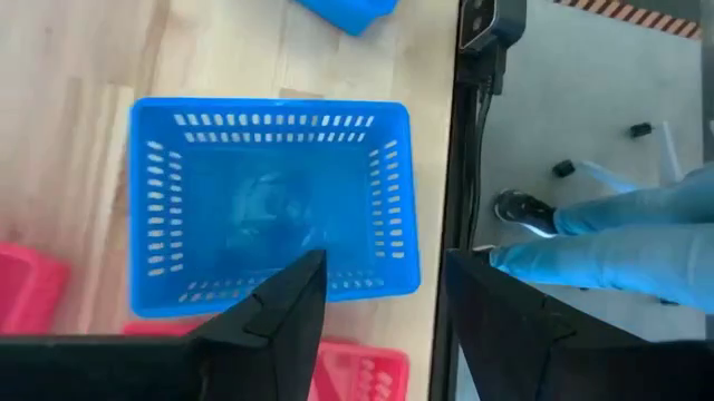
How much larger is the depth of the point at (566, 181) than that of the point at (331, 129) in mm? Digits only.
992

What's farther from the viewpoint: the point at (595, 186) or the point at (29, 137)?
point at (595, 186)

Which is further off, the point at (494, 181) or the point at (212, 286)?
point at (494, 181)

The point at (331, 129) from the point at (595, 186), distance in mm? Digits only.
1314

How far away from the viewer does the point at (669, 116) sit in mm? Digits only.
1359

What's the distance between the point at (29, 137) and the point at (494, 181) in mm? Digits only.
1154

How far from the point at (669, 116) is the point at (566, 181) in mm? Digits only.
555

